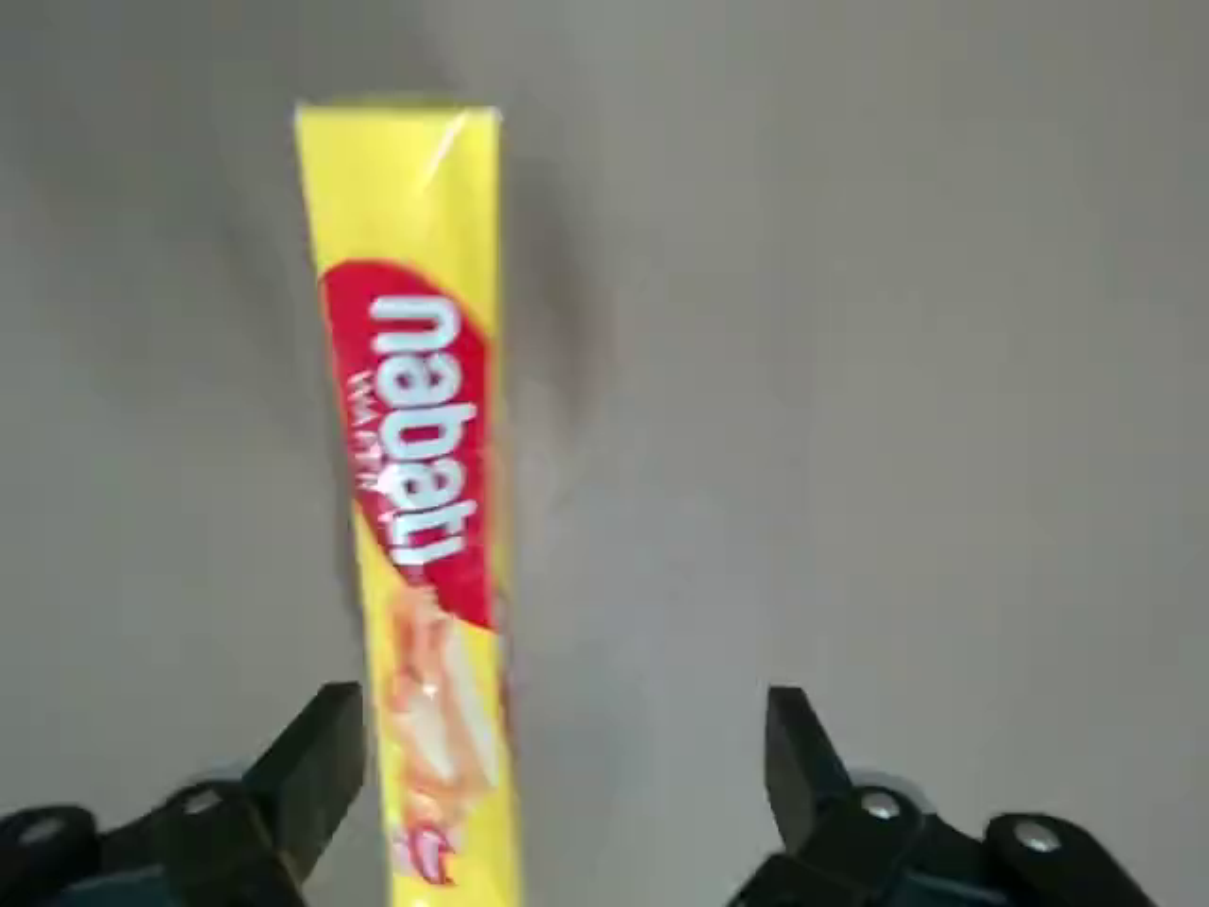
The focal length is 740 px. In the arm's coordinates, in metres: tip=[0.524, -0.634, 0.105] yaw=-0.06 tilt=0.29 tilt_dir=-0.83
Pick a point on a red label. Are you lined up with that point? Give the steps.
Red label: at (420, 444)
Where the gripper would land: (523, 511)
Error right in the picture ≈ -0.027 m
Error up in the picture ≈ 0.051 m
Picture right, in the arm's axes = (cos(yaw), sin(yaw)) = (cos(-0.06), sin(-0.06)) = (0.998, -0.060)
Picture up, in the arm's axes = (-sin(yaw), cos(yaw)) = (0.060, 0.998)
Move = error right · picture right + error up · picture up = -0.027 · (0.998, -0.060) + 0.051 · (0.060, 0.998) = (-0.024, 0.053) m
Target = tip + move = (0.524, -0.634) + (-0.024, 0.053) = (0.500, -0.581) m
Length of the move = √((-0.024)² + 0.053²) = 0.058 m
Lined up (within 0.02 m)? 0.058 ≥ 0.02, so no
